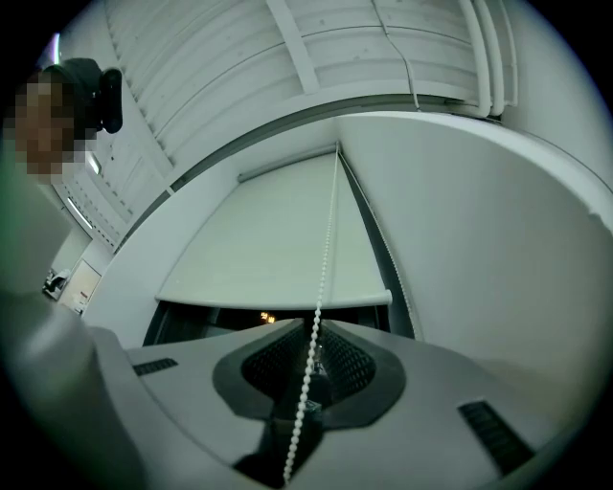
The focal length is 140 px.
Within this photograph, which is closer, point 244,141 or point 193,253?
point 193,253

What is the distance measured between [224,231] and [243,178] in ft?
2.148

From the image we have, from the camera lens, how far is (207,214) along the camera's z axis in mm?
710

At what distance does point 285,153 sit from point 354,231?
0.870 meters

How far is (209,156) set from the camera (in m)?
1.044

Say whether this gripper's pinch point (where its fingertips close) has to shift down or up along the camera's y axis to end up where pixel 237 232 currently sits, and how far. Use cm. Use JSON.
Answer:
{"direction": "up", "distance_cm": 10.2}

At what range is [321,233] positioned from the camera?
0.359m

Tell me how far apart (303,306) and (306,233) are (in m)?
0.195

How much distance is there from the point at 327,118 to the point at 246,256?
96.5 centimetres

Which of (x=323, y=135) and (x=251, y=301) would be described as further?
(x=323, y=135)

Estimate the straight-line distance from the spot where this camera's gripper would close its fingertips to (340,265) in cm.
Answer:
18.8

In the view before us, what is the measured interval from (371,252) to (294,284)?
0.168 m

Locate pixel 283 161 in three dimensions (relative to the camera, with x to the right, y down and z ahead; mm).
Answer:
(-161, -578, 901)

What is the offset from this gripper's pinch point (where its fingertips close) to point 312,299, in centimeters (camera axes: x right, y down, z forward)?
(1.6, 4.3, 14.3)

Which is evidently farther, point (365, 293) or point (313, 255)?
point (313, 255)

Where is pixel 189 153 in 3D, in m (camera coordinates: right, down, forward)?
(-1.133, -0.882, 1.012)

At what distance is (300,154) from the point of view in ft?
2.884

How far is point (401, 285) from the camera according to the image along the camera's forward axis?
221 millimetres

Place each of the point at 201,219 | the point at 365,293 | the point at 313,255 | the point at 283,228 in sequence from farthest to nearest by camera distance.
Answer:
the point at 201,219
the point at 283,228
the point at 313,255
the point at 365,293

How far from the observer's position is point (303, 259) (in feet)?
1.049

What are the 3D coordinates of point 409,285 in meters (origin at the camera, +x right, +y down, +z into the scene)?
(0.157, 0.062, 0.192)

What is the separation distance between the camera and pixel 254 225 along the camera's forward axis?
48.9cm

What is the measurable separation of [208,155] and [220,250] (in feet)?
3.843

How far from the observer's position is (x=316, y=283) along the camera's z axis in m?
0.269

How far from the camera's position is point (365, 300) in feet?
0.724

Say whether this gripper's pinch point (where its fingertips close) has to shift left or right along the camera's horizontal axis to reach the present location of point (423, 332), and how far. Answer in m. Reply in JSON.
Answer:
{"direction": "right", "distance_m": 0.159}

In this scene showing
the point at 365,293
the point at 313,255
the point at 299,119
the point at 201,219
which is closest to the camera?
the point at 365,293
